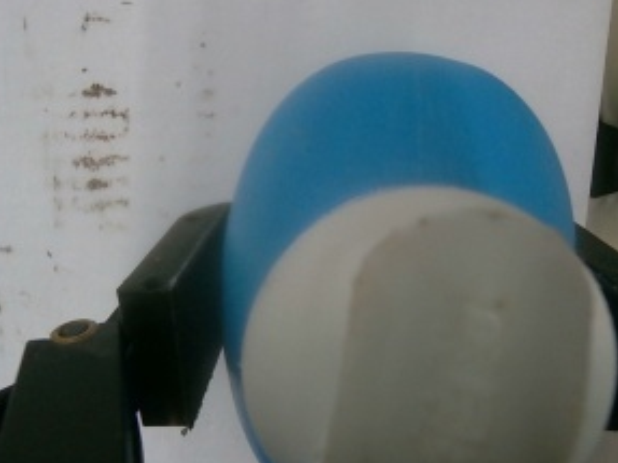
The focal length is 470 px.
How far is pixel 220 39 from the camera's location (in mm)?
219

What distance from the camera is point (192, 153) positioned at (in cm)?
22.8

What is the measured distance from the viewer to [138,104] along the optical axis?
0.226 m

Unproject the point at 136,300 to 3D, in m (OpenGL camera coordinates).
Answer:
(-0.027, -0.011, -0.075)

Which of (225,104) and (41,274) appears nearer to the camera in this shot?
(225,104)

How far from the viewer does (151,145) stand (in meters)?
0.229

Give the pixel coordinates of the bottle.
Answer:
(397, 158)

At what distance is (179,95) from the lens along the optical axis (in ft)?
0.735

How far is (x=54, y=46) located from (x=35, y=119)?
0.037 meters

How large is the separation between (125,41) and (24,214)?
0.329ft

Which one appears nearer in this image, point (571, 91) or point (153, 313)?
point (153, 313)

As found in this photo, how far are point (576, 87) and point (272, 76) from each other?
0.141 meters

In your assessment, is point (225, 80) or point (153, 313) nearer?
point (153, 313)

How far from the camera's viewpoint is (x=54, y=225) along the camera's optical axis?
239mm

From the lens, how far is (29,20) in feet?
0.739

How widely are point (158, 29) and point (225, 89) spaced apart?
0.042m

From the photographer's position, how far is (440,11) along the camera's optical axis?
0.209 meters

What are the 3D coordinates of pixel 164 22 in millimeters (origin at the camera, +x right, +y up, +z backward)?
(-68, 98, -220)
